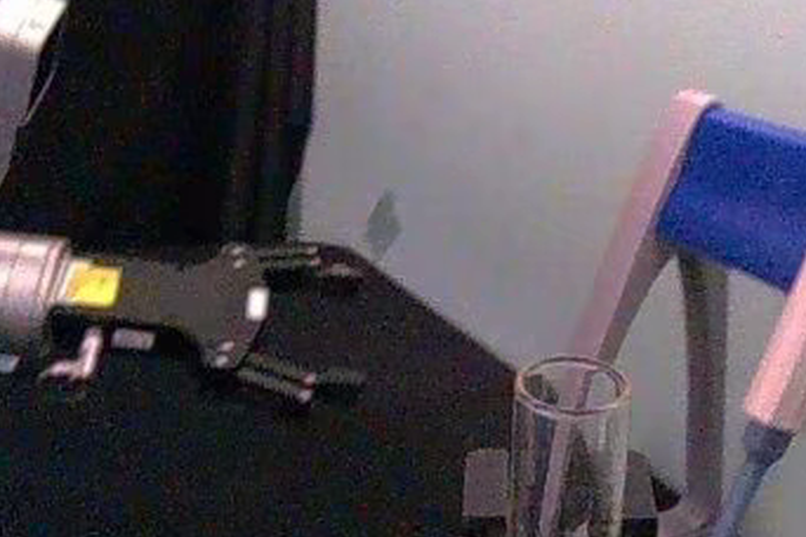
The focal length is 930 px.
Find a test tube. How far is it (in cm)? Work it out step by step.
Pixel: (569, 455)
Opposite edges: (509, 510), (620, 512)
Span in pixels = √((620 − 509)² + (512 − 510)²) = 111 px
Real span ≈ 1.6 cm
Distance from the camera = focal length × real span / span in pixels = 930 × 1.6 / 111 = 13.4 cm
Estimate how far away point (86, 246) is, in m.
1.031
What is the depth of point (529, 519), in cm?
13.7
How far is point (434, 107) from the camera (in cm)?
87.7
